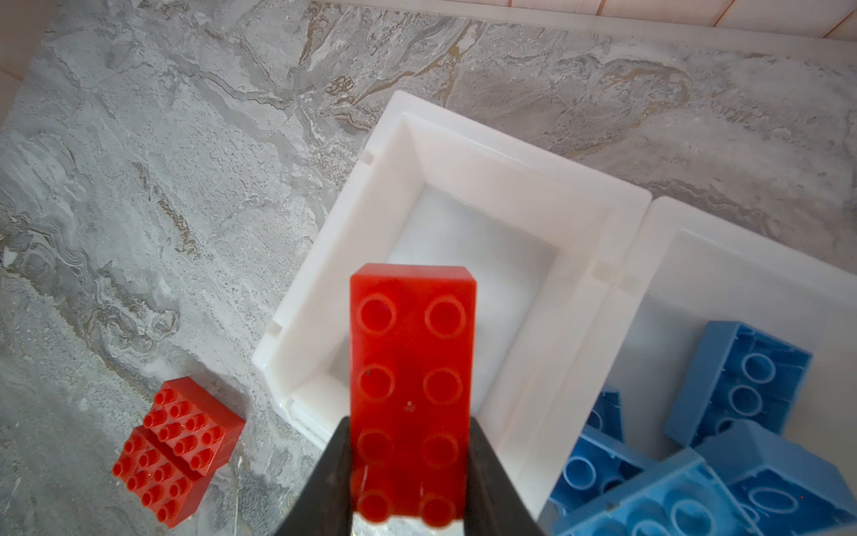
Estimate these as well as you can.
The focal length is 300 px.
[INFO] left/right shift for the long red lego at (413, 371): 0.2 cm to the right
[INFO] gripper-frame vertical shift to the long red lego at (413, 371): 3.2 cm up
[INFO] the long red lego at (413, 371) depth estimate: 7.4 cm
